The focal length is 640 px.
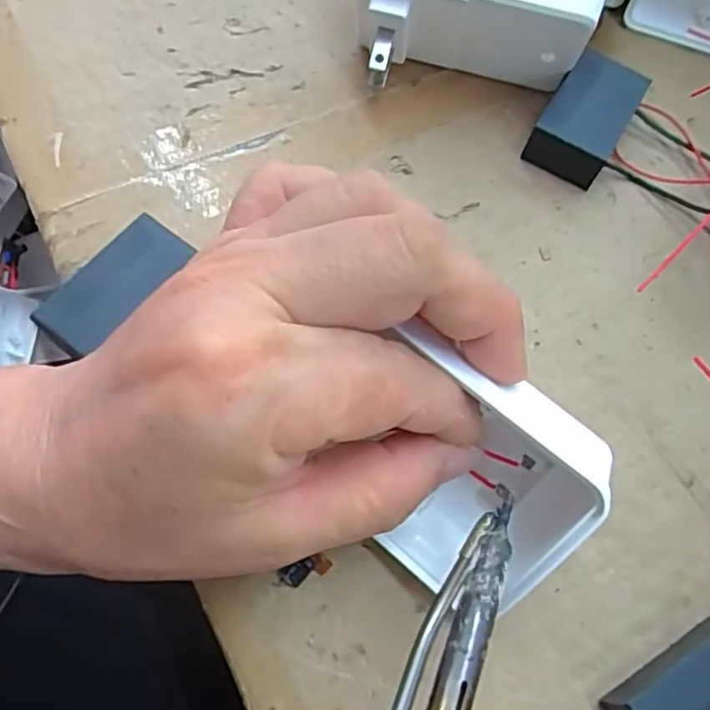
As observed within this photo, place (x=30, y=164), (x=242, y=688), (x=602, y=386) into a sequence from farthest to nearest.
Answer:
(x=30, y=164), (x=602, y=386), (x=242, y=688)

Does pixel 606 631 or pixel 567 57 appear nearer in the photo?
pixel 606 631

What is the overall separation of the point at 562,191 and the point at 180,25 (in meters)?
0.168

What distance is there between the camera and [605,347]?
0.708 ft

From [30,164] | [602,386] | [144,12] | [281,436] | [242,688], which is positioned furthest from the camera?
[144,12]

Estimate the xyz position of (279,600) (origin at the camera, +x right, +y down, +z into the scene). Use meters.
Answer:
(-0.021, 0.068, 0.177)

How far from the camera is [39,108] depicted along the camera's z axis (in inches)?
9.42

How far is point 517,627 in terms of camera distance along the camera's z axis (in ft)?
0.585

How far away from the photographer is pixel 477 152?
24.7 centimetres

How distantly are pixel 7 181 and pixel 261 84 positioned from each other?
14.15 inches

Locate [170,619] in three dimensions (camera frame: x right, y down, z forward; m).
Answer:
(-0.101, 0.145, 0.353)

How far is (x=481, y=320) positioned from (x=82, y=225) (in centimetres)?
15.0

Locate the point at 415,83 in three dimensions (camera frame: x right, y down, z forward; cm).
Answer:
(2.4, -10.9, 25.9)

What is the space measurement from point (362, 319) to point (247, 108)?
0.153 metres

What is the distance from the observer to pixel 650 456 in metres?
0.201

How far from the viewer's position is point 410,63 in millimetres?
261

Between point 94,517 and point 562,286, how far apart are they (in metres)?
0.167

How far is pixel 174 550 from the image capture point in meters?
0.135

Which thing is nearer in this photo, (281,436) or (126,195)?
(281,436)

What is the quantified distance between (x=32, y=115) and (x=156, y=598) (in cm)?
25.1

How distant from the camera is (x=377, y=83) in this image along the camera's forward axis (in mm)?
249

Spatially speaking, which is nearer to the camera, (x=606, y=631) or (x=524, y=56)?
(x=606, y=631)

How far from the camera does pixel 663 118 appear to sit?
25.5 cm
